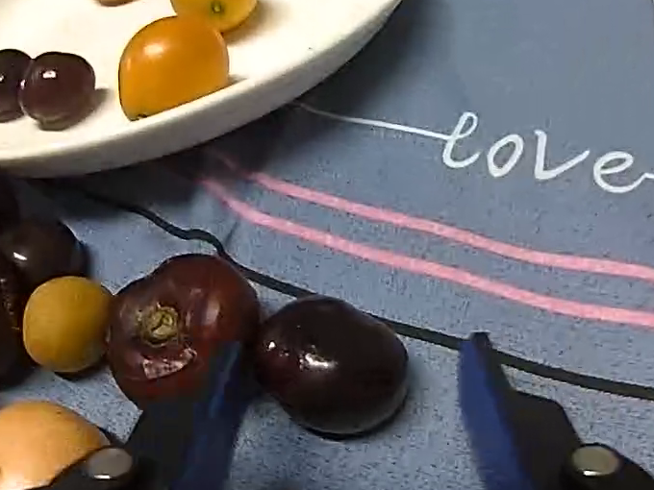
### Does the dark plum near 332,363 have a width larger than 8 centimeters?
No.

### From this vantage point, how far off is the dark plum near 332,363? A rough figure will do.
Approximately 5 inches.

